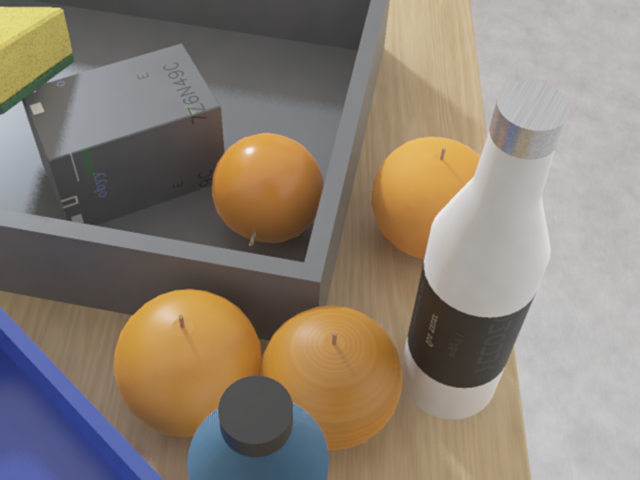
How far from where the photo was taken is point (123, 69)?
583 mm

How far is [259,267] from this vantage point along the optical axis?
19.28 inches

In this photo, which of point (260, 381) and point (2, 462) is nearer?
point (260, 381)

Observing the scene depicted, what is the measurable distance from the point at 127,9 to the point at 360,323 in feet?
1.31

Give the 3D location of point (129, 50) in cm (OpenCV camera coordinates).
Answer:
(-15.8, -15.7, 70.8)

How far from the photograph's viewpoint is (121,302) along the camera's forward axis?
54.5cm

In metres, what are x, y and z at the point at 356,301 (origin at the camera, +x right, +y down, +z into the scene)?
(0.024, 0.041, 0.567)

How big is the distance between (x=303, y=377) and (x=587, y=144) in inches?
62.79

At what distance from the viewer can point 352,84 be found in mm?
586

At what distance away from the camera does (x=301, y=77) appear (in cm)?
69.5

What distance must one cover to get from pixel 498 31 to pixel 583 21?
8.99 inches

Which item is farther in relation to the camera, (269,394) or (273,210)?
(273,210)

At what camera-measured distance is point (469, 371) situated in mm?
470

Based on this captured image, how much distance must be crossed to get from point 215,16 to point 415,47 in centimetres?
17.1

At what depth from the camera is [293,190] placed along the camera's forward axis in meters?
0.54

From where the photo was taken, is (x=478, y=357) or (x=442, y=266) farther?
(x=478, y=357)

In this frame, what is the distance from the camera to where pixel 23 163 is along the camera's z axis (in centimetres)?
62.8

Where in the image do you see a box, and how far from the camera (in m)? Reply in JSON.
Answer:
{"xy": [127, 135], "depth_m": 0.546}
